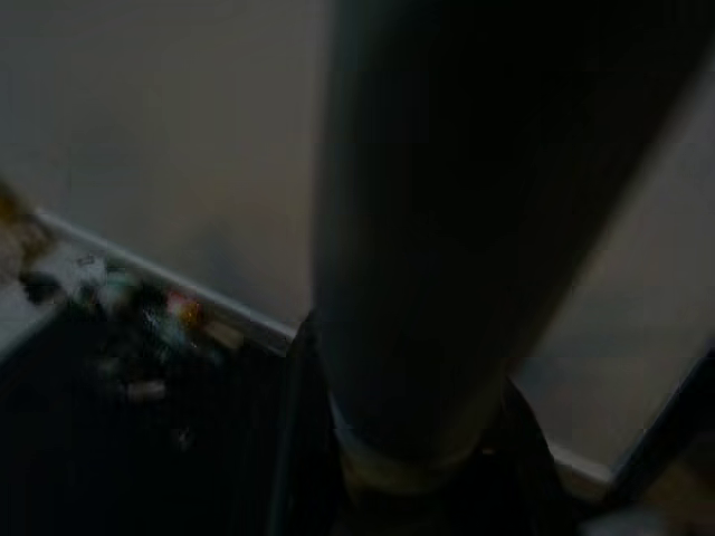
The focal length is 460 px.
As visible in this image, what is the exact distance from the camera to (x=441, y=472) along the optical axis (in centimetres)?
6.8

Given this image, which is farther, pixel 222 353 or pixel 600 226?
pixel 222 353

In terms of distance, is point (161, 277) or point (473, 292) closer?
point (473, 292)

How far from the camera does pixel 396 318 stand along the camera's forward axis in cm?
6.4

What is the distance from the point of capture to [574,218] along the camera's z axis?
0.065 m

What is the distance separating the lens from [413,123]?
0.087 m

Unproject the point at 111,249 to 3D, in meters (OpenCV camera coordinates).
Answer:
(-0.599, -0.034, 1.089)

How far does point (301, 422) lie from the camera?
64 millimetres

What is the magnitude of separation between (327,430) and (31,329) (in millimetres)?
1255

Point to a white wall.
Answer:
(168, 144)

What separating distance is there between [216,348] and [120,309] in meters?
0.284

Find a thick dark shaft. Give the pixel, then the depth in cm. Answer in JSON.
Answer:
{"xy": [448, 222], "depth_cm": 6.2}

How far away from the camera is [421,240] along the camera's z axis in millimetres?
63

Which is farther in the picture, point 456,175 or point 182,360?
point 182,360

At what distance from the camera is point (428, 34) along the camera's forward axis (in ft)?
0.208

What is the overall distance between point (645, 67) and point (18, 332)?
130.3 cm

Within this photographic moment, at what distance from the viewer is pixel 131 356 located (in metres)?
0.951

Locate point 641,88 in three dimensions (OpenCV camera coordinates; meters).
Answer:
(0.050, -0.031, 0.080)

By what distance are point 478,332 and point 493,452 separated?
0.063 feet
